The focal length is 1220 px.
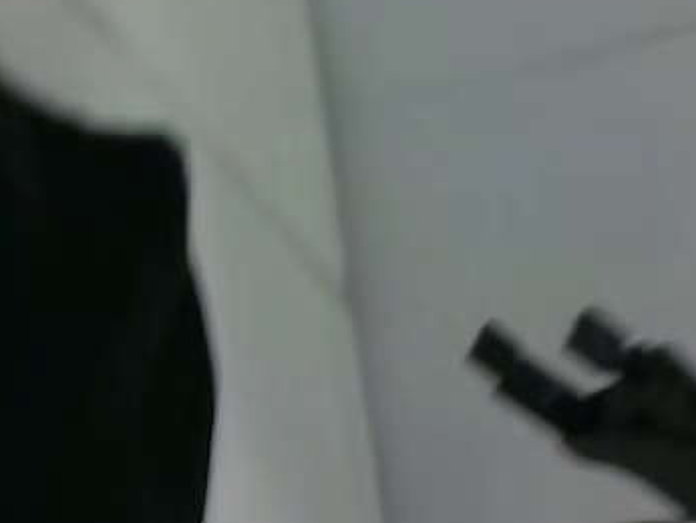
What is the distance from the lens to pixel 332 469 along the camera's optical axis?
0.819m

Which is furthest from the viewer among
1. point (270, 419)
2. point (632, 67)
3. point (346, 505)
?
point (632, 67)

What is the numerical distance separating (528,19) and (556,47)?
35 mm

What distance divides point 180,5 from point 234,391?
21.9cm

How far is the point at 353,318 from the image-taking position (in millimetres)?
1003

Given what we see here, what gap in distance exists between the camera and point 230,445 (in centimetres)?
60.8

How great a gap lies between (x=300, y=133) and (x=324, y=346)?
169mm

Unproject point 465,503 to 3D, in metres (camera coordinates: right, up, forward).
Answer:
(0.089, -0.185, 0.952)

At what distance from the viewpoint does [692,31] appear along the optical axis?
1.001 m

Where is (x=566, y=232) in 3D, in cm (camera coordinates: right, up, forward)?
(17.1, 2.3, 98.5)

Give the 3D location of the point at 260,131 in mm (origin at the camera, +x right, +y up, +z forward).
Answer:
(-58, 86, 808)

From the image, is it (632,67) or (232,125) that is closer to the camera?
(232,125)

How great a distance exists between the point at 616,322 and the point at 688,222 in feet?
0.311

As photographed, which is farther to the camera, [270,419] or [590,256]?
[590,256]

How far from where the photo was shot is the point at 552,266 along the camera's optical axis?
98.1cm

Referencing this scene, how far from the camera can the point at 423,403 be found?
0.980 m

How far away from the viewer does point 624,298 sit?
961 mm

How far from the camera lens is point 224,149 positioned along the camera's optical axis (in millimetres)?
712

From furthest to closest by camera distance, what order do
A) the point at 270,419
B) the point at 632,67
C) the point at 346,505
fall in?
the point at 632,67 > the point at 346,505 > the point at 270,419

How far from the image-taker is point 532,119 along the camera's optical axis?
1.015 m

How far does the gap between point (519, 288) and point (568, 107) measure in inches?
6.08

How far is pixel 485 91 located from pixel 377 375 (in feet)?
0.831
